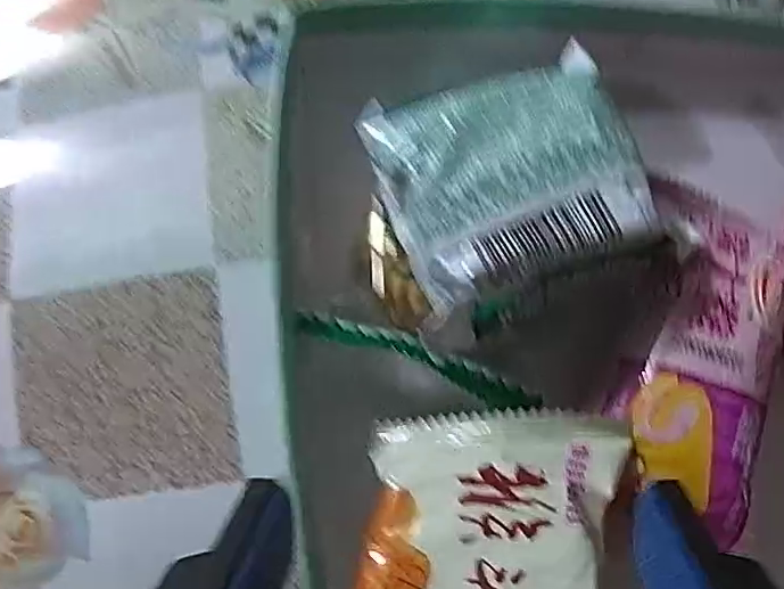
To bring the green-rimmed white tray at (288, 217) over to the pink packet at (703, 376), does the robot need to move it down or up in the image? -> down
Please say whether the green-silver packet at (510, 182) is too wide for gripper fingers that open to 0.03 m. -> yes
Locate the pink packet at (703, 376) first; is the green-silver packet at (510, 182) on its left or right side in the image? -> left
Assuming the green-silver packet at (510, 182) stays put, should the pink packet at (703, 376) be carried down or up in the picture to reach it? -> up
Horizontally in the photo, is the path from the pink packet at (703, 376) to the green-rimmed white tray at (288, 217) to the right or to the left? -> left
